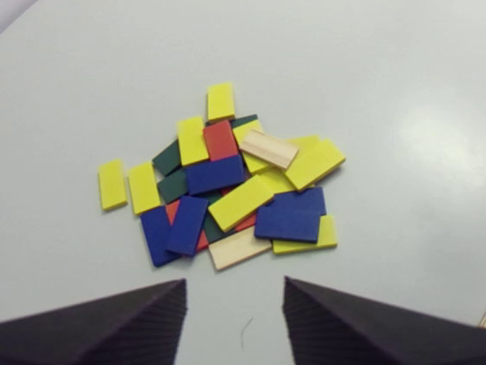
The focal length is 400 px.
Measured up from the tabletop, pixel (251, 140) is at 1.6 cm.
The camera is 25.3 cm above the tabletop.
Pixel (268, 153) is 1.5 cm above the tabletop.
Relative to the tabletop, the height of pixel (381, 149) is 0.0 cm.
